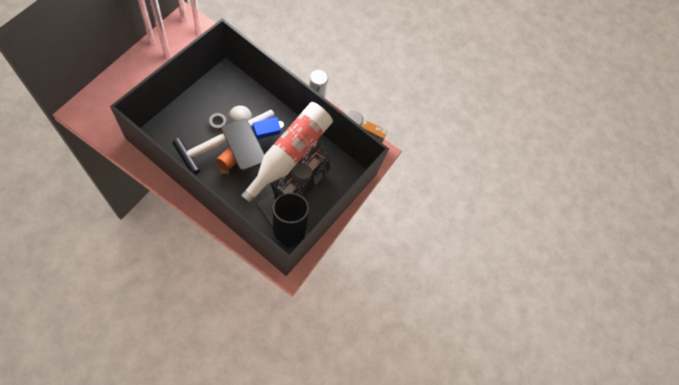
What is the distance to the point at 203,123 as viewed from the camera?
153.9 centimetres

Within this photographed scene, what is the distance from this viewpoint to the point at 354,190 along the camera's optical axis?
1.38 metres

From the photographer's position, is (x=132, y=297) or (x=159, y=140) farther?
(x=132, y=297)

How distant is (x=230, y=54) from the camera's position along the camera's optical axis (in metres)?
1.60

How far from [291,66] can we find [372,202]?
82.3 centimetres

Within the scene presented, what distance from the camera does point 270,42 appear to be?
8.926 feet

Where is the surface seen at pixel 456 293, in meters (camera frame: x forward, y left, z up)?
(2.344, -0.515, -0.448)

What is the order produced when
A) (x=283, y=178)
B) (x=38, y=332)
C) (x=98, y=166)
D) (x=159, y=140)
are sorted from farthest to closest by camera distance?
(x=38, y=332), (x=98, y=166), (x=159, y=140), (x=283, y=178)

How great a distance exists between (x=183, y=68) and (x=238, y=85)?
0.18m

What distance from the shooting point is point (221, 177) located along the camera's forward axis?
1.48 meters

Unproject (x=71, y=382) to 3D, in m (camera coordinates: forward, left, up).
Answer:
(1.998, 1.009, -0.716)

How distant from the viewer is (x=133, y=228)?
225.4 centimetres

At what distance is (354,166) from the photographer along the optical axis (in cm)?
155.4

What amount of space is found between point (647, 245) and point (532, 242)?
1.938 feet

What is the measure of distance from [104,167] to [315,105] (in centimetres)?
94.7

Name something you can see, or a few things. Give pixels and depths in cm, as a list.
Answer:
- block [267, 127]: 147.0 cm
- cylinder [226, 160]: 143.4 cm
- phone [243, 143]: 144.7 cm
- bottle [290, 147]: 133.4 cm

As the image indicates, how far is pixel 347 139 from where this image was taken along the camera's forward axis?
150.1 centimetres

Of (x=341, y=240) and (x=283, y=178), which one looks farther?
(x=341, y=240)
